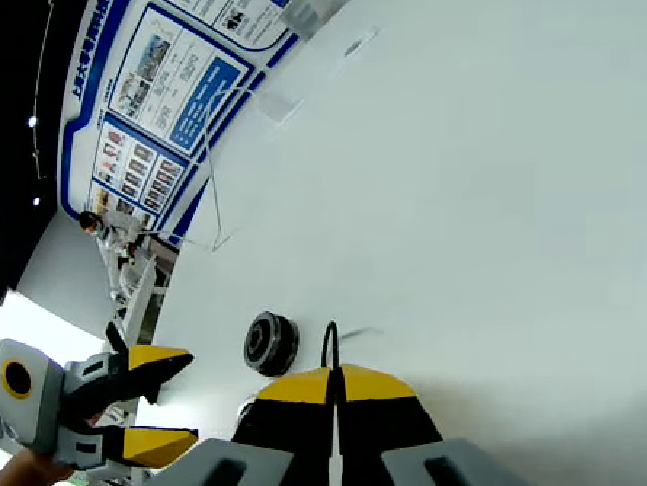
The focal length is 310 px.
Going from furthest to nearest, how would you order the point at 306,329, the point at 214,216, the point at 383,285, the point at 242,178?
the point at 214,216 > the point at 242,178 > the point at 306,329 > the point at 383,285

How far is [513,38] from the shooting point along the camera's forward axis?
14.5cm

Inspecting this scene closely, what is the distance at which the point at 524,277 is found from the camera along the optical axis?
99 millimetres

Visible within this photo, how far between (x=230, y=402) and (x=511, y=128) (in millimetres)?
280

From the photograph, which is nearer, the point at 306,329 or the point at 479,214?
the point at 479,214

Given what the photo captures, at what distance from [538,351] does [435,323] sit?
0.158 feet

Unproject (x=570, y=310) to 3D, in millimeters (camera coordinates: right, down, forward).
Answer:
(83, 25, 78)

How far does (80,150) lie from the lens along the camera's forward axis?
8.245ft

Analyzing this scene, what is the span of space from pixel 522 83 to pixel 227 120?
2636mm

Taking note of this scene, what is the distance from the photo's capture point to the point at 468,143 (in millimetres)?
150

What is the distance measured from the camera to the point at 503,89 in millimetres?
140

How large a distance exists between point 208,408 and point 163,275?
2.045 meters

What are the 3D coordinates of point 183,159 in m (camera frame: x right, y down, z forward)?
(-1.378, -0.798, 2.726)

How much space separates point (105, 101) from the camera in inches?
83.09

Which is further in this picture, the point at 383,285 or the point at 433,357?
the point at 383,285

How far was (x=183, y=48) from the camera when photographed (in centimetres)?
184.5

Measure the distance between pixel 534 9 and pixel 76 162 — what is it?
13.091 ft

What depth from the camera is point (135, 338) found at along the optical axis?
1.637 meters

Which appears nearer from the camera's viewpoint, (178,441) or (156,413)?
(178,441)

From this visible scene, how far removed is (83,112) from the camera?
7.106ft

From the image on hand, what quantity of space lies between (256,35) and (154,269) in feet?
5.890

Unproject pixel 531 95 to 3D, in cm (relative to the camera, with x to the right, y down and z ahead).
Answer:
(11.0, -7.7, 12.2)

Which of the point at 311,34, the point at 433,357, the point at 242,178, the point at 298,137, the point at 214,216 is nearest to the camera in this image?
the point at 433,357
